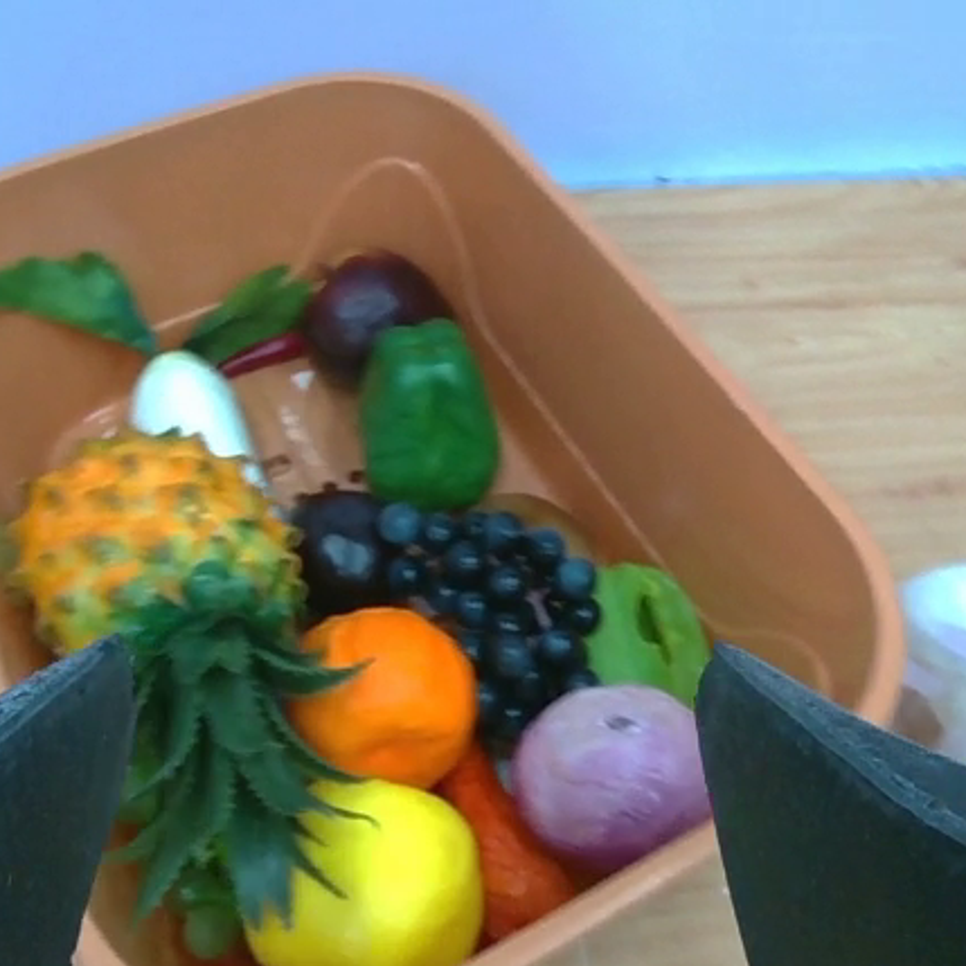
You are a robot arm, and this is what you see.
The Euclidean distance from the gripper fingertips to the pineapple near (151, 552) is 19.2 centimetres.
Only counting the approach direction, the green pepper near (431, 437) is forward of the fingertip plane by 24.2 centimetres.
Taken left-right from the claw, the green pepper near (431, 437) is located 0.3 centimetres right.
